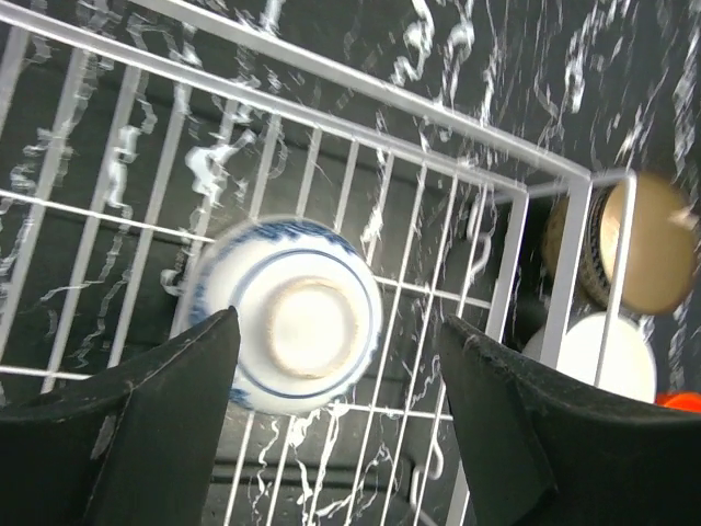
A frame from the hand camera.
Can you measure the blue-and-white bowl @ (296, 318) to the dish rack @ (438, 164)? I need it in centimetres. 15.9 centimetres
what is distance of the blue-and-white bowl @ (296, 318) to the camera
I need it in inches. 7.9 inches
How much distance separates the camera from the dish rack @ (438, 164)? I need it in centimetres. 29.4 centimetres
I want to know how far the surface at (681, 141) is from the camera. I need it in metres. 0.458 metres
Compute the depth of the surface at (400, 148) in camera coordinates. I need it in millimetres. 280 millimetres
